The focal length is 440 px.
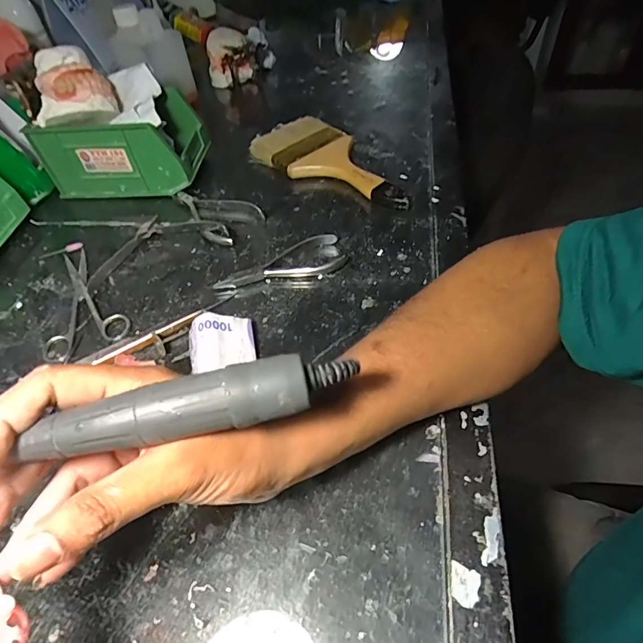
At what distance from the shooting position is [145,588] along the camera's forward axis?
255 millimetres

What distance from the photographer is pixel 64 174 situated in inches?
20.30

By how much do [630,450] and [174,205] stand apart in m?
1.08

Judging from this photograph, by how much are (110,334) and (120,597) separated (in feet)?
0.68

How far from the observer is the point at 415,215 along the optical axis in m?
0.46

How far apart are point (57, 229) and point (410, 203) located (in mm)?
398

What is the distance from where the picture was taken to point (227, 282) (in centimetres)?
40.8

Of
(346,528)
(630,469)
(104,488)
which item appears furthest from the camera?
(630,469)

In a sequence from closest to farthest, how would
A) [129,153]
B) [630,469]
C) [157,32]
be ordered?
[129,153]
[157,32]
[630,469]

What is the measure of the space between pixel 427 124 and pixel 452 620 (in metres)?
0.57

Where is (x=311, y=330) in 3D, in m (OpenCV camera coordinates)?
(-0.008, 0.007, 0.369)

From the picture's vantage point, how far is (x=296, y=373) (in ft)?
0.62

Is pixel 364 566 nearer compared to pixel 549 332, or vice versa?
pixel 364 566

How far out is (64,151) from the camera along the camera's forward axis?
1.615ft

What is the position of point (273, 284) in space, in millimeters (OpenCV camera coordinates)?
(-45, -35, 411)

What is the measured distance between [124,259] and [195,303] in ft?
0.36

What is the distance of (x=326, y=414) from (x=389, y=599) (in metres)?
0.11

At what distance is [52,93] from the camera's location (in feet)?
1.49

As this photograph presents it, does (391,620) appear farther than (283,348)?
No

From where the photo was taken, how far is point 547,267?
29.1 centimetres

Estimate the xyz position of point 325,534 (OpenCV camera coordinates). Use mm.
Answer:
(3, 129, 265)

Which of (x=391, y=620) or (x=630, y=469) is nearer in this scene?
(x=391, y=620)

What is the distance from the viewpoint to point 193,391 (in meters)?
0.19
